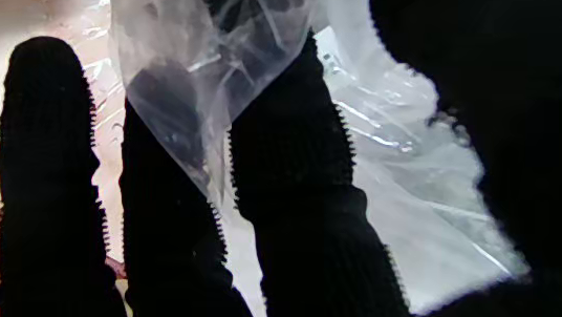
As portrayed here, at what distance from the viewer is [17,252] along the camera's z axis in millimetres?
105

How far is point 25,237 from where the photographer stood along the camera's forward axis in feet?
0.348

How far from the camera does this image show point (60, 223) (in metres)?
0.109

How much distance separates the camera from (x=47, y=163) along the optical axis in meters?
0.112

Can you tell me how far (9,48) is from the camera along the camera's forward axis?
22.0 centimetres

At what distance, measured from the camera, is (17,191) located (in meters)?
0.110
